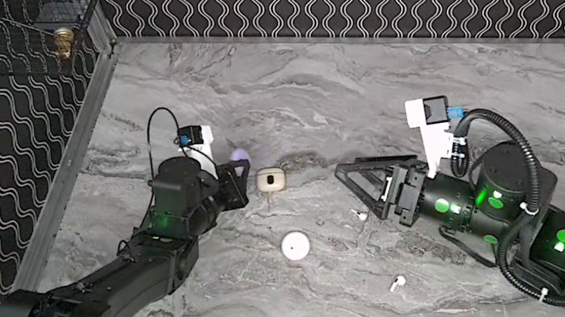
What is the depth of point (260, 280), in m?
0.883
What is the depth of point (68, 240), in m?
0.922
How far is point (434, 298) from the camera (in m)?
0.865
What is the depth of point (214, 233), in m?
0.939
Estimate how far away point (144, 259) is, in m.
0.609
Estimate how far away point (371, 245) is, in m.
0.921
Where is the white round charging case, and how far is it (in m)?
(295, 245), 0.901 m
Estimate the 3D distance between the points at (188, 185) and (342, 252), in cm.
33.7
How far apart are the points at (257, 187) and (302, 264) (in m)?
0.169
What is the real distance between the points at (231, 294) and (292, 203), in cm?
19.1
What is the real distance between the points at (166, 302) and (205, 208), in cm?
22.0
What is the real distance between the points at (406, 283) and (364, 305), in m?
0.078
